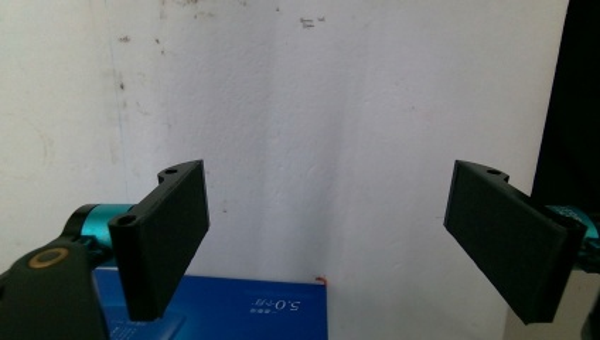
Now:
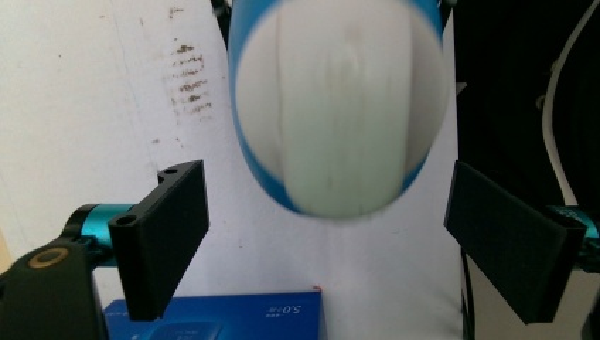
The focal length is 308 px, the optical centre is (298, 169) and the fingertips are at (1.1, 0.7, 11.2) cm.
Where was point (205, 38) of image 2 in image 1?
out of view
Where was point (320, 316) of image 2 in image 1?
[323, 318]
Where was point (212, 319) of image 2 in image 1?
[176, 308]
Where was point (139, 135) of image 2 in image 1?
[100, 25]
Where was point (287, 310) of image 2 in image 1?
[282, 306]
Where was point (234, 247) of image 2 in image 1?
[217, 212]
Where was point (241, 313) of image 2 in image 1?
[216, 303]
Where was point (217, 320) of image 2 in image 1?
[181, 310]
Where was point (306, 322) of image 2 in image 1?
[304, 322]
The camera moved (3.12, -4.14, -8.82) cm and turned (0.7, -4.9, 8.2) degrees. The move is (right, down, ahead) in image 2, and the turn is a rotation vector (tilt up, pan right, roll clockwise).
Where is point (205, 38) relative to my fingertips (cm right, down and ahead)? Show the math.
In image 1: out of view, so can't triangulate
Depth by eye ≈ 28.0 cm
Right of the camera = (x - centre x) · depth / focal length = (205 - 298) · 28.0 / 308 = -8.5 cm
Down from the camera = (y - centre y) · depth / focal length = (38 - 169) · 28.0 / 308 = -11.9 cm
Offset = (right, down, depth) - fingertips = (-8.5, -11.9, 28.0) - (1.1, 0.7, 11.2) = (-9.6, -12.6, 16.8) cm
Would the fingertips close on that exact spot? no
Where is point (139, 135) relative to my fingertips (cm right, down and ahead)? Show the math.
In image 1: (100, 25)
Lens distortion: small
Corrected for the turn = (100, 25) rotated by (-0.7, 4.9, -8.2) degrees = (119, 63)
Disparity in y = 63 - 135 = -72 px
Pixels from centre = 63 - 169 = -106 px
Depth = (focal length · move down - pixels from centre · move ahead) / disparity = (308 · (-4.14) - (-106) · (-8.82)) / (-72) = (-1275.12 - 934.92) / (-72) = -2210.04 / (-72) = 30.7 cm
Right of the camera ≈ -16.0 cm
Down from the camera ≈ -3.4 cm
Offset = (right, down, depth) - fingertips = (-16.0, -3.4, 30.7) - (1.1, 0.7, 11.2) = (-17.1, -4.1, 19.5) cm
Would the fingertips close on that exact spot? no
